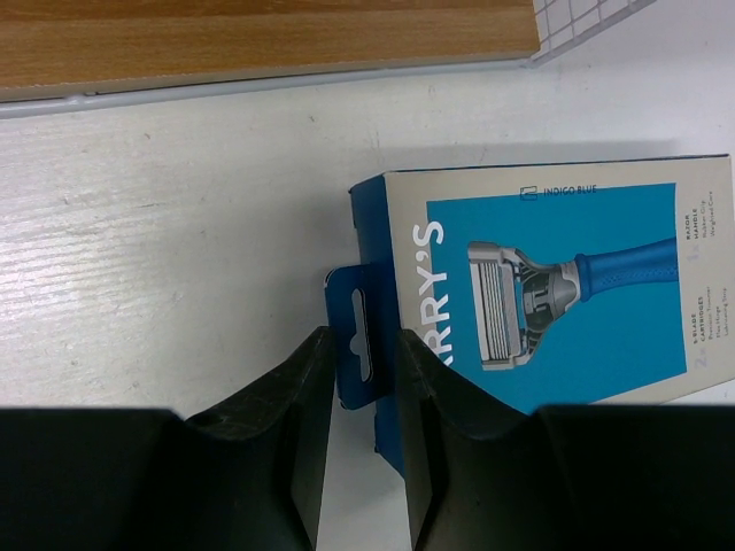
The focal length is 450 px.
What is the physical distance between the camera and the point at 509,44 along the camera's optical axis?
198 millimetres

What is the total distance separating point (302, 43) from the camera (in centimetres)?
16.3

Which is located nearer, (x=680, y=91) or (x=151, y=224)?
(x=151, y=224)

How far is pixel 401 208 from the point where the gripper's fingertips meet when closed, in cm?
4.4

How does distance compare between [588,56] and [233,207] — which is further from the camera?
[588,56]

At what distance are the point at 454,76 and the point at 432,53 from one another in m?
0.020

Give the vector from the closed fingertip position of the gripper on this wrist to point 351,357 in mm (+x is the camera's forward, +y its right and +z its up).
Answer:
(11, -2, -11)

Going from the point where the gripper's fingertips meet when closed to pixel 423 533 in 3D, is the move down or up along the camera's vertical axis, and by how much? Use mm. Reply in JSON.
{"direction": "down", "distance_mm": 21}

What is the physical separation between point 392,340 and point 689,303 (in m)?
0.157

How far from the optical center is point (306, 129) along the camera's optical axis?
0.176m

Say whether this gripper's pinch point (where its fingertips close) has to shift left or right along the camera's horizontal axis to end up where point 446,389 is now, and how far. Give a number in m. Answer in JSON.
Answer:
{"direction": "right", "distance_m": 0.019}

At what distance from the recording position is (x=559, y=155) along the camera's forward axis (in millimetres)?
224

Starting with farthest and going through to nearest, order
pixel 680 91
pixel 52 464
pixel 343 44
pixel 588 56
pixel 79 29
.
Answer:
pixel 680 91 → pixel 588 56 → pixel 343 44 → pixel 79 29 → pixel 52 464

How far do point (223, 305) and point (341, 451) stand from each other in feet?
0.252

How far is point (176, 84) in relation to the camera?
15.5 cm

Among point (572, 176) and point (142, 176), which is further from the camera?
point (572, 176)

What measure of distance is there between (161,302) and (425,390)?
0.109m

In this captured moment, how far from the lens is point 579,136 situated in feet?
0.751

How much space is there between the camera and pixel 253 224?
6.67 inches

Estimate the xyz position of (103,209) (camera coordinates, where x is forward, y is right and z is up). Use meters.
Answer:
(0.151, -0.088, 0.022)

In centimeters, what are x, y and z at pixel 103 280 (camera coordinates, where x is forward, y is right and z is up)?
(15.1, -8.8, -0.2)

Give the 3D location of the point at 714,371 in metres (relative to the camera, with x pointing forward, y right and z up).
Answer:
(0.223, 0.174, -0.049)

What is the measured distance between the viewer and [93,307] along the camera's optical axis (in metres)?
0.150

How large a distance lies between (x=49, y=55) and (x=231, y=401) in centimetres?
12.3

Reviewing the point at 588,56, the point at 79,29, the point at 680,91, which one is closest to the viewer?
the point at 79,29

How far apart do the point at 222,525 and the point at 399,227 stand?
0.379 feet

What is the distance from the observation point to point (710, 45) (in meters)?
0.266
